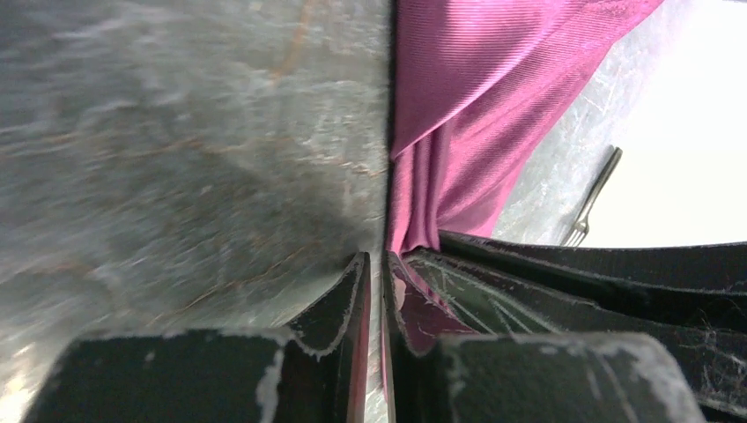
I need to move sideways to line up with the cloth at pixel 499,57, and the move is 4 centimetres to the right.
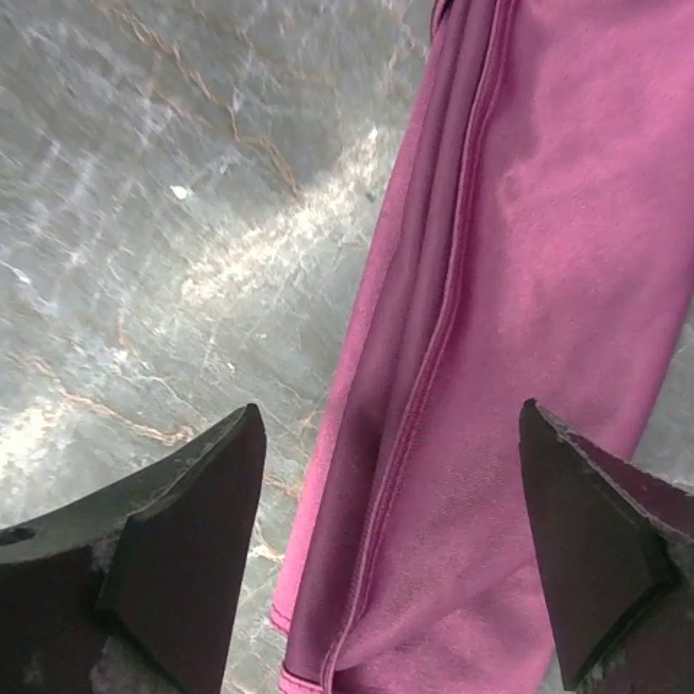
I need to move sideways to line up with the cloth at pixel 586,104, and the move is 5 centimetres to the right.
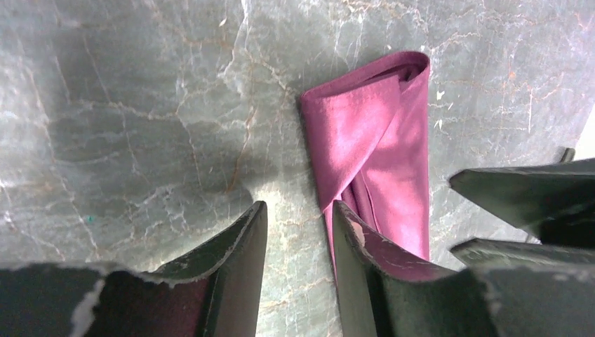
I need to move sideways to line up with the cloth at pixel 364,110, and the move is 3 centimetres to the right.
